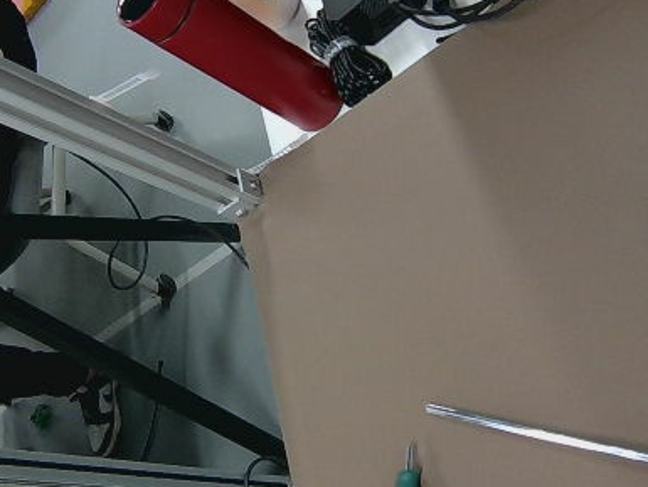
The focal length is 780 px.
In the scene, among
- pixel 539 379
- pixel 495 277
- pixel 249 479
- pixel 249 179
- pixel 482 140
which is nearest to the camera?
pixel 539 379

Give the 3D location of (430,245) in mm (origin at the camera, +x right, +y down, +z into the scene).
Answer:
(74, 1, 557)

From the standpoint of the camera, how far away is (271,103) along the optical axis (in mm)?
694

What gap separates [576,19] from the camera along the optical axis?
1.747 ft

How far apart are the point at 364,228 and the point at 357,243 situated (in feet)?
0.04

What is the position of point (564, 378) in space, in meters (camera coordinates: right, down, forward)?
(0.140, 0.079, 0.469)

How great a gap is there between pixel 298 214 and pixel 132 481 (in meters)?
0.73

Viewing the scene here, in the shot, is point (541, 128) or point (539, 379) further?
point (541, 128)

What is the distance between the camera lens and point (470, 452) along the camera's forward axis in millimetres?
493

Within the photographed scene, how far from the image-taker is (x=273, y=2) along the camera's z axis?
0.75 metres

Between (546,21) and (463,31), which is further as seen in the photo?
(463,31)

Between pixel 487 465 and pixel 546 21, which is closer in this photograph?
pixel 487 465

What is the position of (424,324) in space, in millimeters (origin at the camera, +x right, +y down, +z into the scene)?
(68, 55, 540)

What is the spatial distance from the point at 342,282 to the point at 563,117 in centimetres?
19.6

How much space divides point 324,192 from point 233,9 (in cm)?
16.5

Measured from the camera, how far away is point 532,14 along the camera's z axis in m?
0.56

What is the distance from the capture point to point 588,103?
51.0cm

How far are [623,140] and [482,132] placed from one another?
99mm

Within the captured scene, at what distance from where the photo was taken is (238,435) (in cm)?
148.8

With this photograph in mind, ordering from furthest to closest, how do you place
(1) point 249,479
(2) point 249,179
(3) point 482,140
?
(1) point 249,479 > (2) point 249,179 > (3) point 482,140

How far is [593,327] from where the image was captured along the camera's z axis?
1.532ft

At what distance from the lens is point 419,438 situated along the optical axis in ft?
1.70

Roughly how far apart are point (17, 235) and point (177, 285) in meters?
0.69
